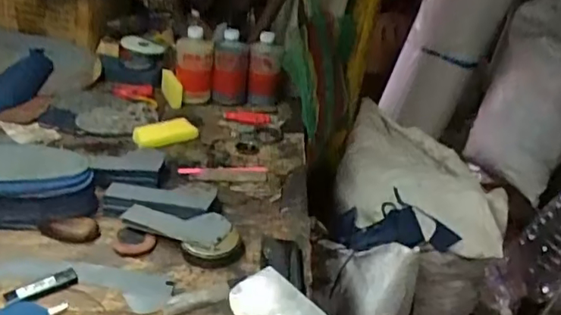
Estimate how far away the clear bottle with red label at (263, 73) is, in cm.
114.9
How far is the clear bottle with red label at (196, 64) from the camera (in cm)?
111.8
